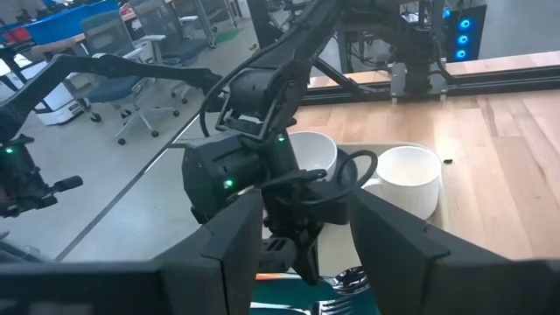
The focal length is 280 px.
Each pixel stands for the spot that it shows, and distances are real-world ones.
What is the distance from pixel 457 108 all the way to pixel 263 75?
0.539 meters

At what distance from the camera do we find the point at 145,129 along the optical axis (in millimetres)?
3352

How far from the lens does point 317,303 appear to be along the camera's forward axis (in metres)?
0.355

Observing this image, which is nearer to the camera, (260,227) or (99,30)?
(260,227)

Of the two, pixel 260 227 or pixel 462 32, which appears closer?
pixel 260 227

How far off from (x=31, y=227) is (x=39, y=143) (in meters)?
2.206

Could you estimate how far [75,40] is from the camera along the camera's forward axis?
3145mm

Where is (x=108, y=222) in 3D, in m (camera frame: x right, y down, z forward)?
(-1.288, 0.507, 2.113)

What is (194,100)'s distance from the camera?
3747 millimetres

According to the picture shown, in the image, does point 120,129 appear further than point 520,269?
Yes

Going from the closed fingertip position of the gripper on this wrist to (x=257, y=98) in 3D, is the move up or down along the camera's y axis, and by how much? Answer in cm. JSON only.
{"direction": "up", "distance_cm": 7.8}

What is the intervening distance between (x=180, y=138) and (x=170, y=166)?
0.480 meters

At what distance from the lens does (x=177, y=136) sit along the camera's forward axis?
9.800 ft

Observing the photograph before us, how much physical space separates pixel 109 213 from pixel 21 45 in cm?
273.5

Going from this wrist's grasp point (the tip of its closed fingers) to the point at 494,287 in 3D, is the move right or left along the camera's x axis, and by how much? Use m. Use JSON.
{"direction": "right", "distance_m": 0.022}

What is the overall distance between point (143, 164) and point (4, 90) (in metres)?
2.374

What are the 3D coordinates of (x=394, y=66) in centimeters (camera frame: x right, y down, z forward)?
(32.4, -25.3, 79.3)

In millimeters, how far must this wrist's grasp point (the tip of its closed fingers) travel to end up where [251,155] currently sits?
200

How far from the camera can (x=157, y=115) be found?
11.815ft

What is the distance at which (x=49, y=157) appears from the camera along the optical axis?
11.104ft

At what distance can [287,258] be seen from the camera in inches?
10.94

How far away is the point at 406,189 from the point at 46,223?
288.2 centimetres

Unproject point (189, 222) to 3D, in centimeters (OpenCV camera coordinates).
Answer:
(-60.7, 45.2, 189.8)

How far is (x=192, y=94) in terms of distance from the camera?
12.984 feet

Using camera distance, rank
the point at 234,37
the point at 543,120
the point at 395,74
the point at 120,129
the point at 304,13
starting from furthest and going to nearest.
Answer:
1. the point at 234,37
2. the point at 120,129
3. the point at 395,74
4. the point at 543,120
5. the point at 304,13

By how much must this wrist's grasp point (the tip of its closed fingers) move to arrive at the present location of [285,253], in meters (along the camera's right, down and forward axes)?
(-0.004, 0.078, 0.170)

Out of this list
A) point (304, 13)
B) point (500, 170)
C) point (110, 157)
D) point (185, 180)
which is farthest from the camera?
point (110, 157)
